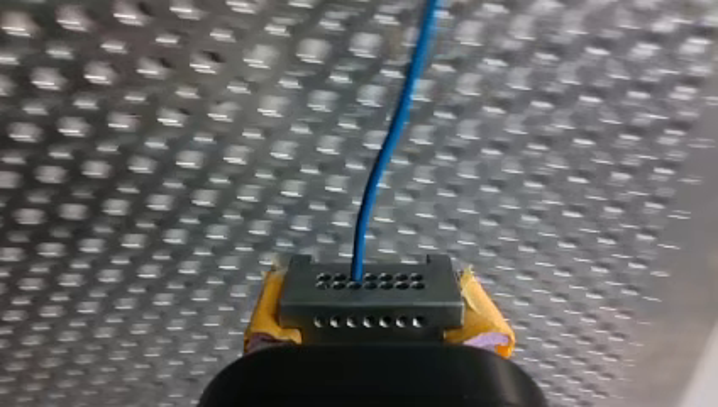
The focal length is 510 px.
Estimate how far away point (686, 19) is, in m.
0.194
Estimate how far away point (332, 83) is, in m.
0.201
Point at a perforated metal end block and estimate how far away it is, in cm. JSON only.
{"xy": [400, 307], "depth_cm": 11.1}
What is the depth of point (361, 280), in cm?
11.8
